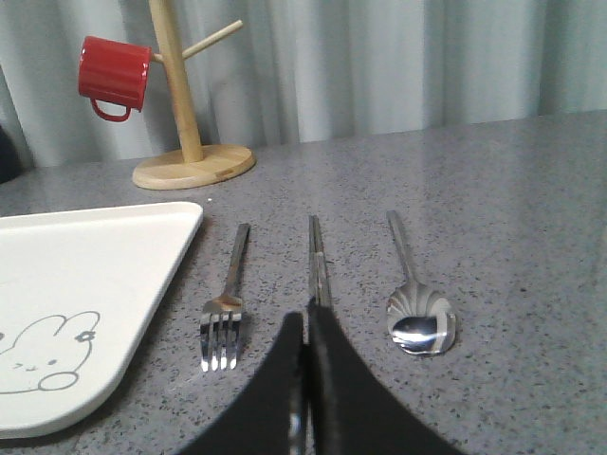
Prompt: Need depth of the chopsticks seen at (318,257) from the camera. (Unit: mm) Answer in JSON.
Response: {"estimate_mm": 347}

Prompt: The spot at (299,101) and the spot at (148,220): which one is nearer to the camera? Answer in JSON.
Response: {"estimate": "spot at (148,220)"}

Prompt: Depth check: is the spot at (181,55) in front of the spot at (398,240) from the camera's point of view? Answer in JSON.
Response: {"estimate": false}

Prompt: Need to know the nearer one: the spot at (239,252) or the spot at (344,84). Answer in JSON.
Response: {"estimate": "spot at (239,252)"}

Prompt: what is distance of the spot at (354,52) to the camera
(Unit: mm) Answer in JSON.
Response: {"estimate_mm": 631}

